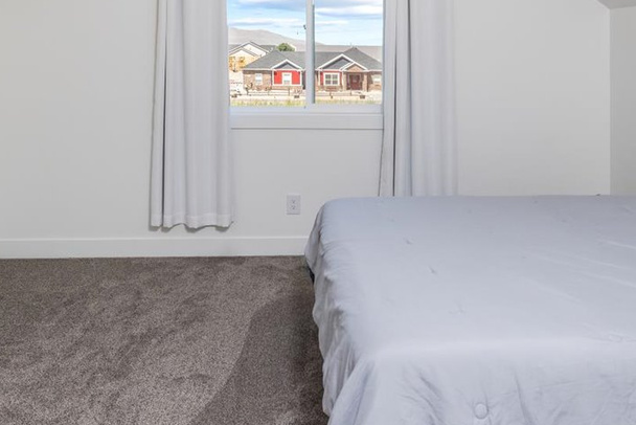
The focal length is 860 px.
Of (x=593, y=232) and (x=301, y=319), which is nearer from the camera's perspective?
(x=593, y=232)

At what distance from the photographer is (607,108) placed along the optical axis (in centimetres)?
478

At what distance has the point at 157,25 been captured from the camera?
4.58m

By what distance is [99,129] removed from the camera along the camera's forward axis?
4.69 meters

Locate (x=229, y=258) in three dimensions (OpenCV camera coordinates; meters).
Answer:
(-0.48, 0.25, 4.73)

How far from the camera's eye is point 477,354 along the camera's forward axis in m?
1.54

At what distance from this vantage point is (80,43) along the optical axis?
15.2 feet

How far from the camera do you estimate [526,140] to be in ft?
15.7

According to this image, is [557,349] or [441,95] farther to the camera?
[441,95]

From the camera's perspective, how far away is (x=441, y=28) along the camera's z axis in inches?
181

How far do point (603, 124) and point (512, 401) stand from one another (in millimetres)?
3606

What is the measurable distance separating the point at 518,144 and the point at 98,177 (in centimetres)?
232

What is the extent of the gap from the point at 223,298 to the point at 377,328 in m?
2.28

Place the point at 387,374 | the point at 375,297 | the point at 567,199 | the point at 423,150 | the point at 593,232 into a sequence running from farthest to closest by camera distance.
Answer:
the point at 423,150 → the point at 567,199 → the point at 593,232 → the point at 375,297 → the point at 387,374

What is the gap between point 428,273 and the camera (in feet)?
6.88

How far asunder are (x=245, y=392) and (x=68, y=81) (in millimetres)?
2556

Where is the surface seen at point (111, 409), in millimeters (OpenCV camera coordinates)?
(-614, 587, 2598)

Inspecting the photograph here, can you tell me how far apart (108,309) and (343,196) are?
164 cm

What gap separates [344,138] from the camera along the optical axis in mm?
4797

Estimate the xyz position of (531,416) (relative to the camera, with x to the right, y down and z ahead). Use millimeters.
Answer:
(381, 362, 1516)

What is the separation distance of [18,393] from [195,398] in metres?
0.56

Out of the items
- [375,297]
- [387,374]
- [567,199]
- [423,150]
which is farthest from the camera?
[423,150]
